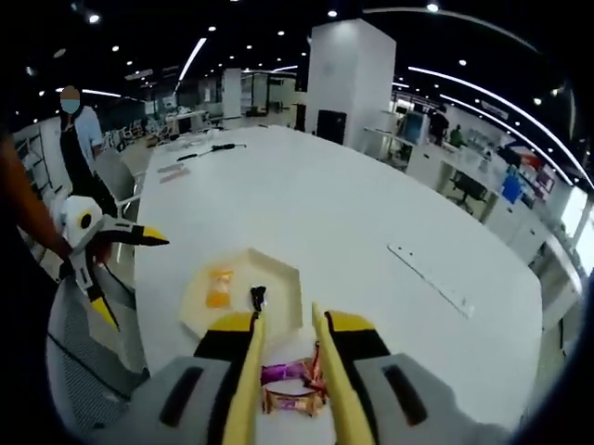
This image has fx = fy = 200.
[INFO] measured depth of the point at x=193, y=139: 1171 mm.
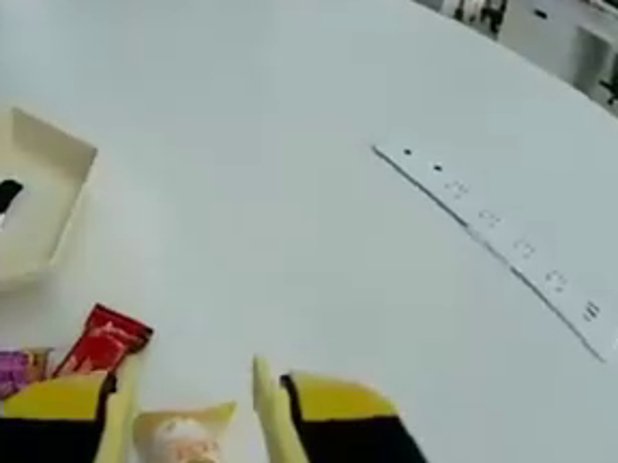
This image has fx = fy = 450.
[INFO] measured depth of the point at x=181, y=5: 676 mm.
